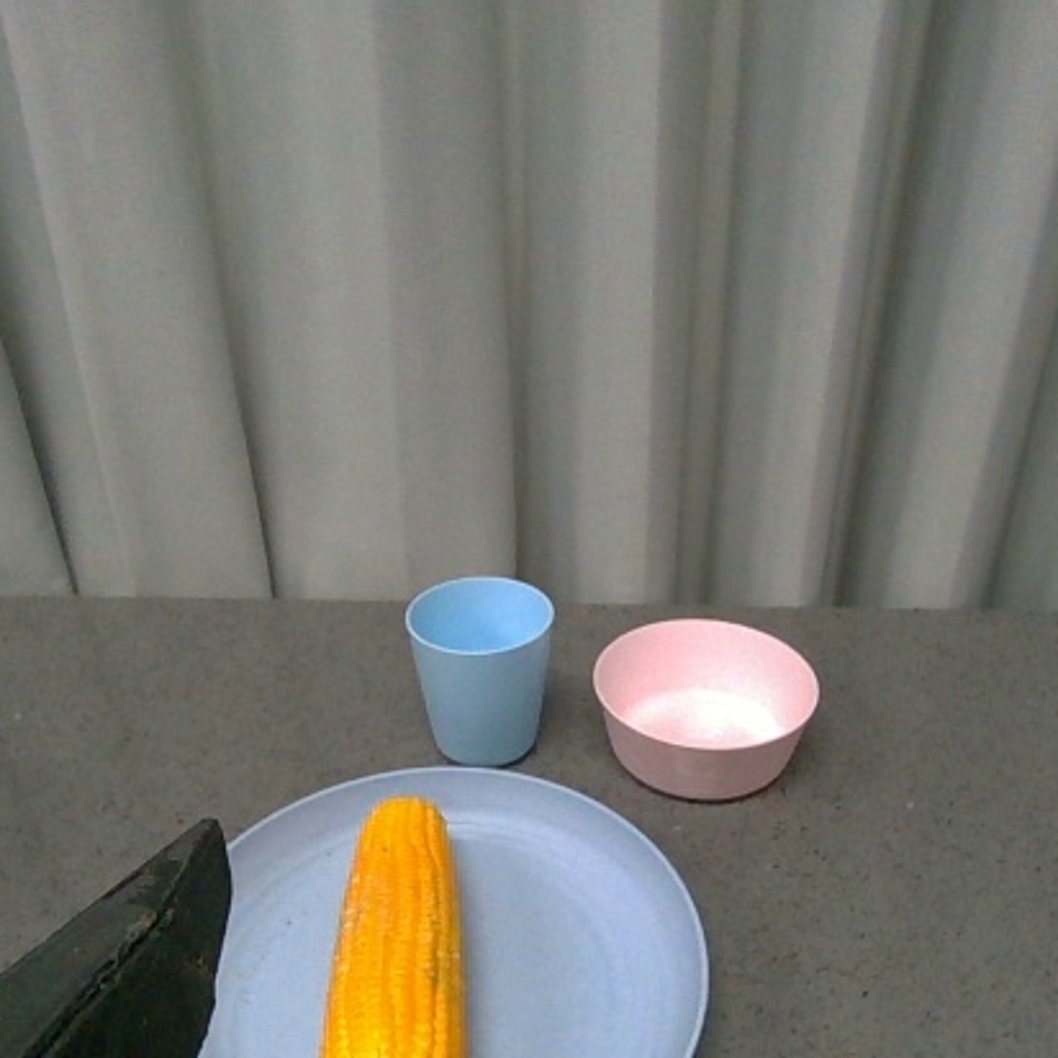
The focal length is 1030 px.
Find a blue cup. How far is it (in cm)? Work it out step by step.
Pixel: (481, 666)
Opposite edges: (417, 671), (545, 671)
Apparent span = 545 - 417 = 128 px
True span: about 6.6 cm
Distance from the camera = focal length * true span / apparent span = 1030 * 6.6 / 128 = 53.1 cm
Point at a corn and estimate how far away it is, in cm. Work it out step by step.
Pixel: (394, 964)
Opposite edges: (332, 973), (463, 973)
Apparent span = 463 - 332 = 131 px
True span: about 4.9 cm
Distance from the camera = focal length * true span / apparent span = 1030 * 4.9 / 131 = 38.5 cm
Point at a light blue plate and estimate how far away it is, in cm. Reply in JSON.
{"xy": [597, 1002], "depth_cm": 41.5}
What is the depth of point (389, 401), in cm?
63.8
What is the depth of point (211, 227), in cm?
59.9
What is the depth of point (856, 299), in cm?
60.9
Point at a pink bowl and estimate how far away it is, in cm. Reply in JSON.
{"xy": [704, 710], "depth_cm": 59.0}
